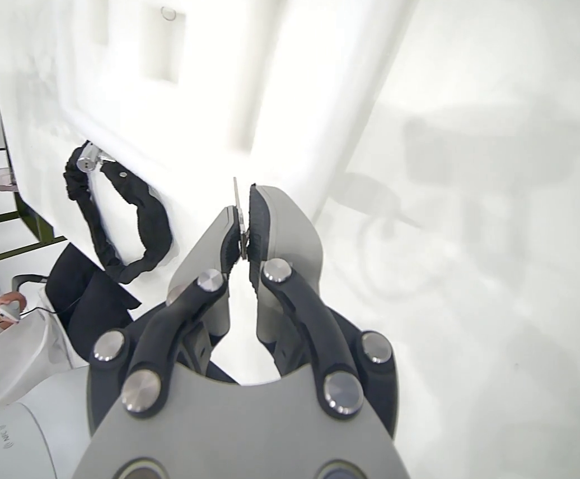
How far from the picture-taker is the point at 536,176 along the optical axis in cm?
12.8

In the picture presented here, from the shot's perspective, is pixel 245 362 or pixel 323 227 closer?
pixel 323 227

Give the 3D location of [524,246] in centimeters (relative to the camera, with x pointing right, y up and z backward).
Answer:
(11.7, -0.4, -14.4)

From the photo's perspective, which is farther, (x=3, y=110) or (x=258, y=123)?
(x=3, y=110)

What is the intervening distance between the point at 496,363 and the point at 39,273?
4.271 metres

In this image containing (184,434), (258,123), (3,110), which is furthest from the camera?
(3,110)

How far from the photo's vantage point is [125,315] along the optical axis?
0.788 m

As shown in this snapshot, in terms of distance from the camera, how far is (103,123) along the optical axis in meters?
0.231

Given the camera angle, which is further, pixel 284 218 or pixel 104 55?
pixel 104 55

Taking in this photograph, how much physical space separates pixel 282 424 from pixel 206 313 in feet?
0.115

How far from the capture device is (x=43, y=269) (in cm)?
284.5

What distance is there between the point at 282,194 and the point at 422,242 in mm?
99

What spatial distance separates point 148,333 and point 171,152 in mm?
171

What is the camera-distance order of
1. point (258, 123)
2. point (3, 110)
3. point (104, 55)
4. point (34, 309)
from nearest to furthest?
1. point (258, 123)
2. point (104, 55)
3. point (3, 110)
4. point (34, 309)

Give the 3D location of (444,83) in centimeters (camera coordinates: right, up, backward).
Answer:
(7.5, 7.6, -12.8)

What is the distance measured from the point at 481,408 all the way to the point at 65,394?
20.82 inches

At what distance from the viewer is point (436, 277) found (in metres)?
0.172

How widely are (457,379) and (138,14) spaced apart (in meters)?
0.342

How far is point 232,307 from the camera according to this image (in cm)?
28.8

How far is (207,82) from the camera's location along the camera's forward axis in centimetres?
15.9

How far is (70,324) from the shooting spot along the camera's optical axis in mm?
766

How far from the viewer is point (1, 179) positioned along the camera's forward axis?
88.5cm

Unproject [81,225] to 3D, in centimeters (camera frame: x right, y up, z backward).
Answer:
(-37.6, 2.1, -43.0)
